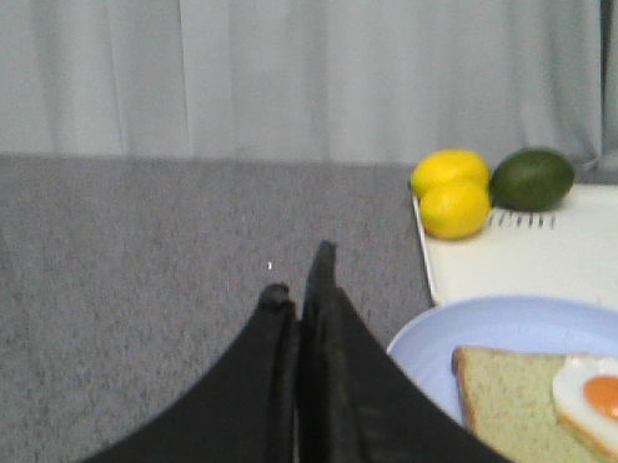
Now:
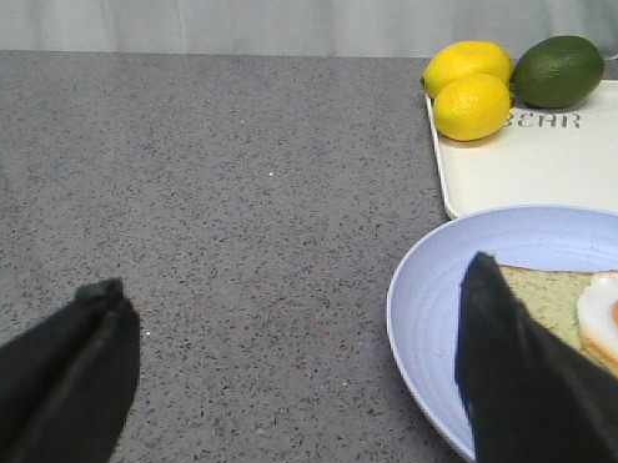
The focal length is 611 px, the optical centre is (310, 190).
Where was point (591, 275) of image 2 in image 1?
[564, 357]
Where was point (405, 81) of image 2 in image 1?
[393, 184]
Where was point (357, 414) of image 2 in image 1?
out of view
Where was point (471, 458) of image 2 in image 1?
out of view
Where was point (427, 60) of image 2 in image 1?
[413, 166]
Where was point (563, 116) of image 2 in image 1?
[539, 218]
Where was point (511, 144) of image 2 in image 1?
[491, 241]
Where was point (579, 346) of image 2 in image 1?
[555, 421]
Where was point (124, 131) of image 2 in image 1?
[133, 227]
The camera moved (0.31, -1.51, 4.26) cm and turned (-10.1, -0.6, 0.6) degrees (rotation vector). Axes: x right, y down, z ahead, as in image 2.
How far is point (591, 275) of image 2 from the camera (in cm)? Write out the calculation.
Same point in image 1: (564, 357)
Lens distortion: small
Without the rotation = (564, 357) rotated by (10.1, 0.6, -0.6) degrees = (565, 243)
Parallax in y = 243 - 275 = -32 px
Pixels from centre = 243 - 190 = 53 px
Depth = (focal length * move down - pixels from centre * move ahead) / parallax = (611 * (-1.51) - 53 * 4.26) / (-32) = (-922.61 - 225.78) / (-32) = -1148.39 / (-32) = 35.9 cm
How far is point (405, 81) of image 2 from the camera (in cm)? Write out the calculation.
Same point in image 1: (393, 184)
Lens distortion: small
Without the rotation = (393, 184) rotated by (10.1, 0.6, -0.6) degrees = (400, 74)
Parallax in y = 74 - 81 = -7 px, too small to triangulate
Depth: about 67.6 cm
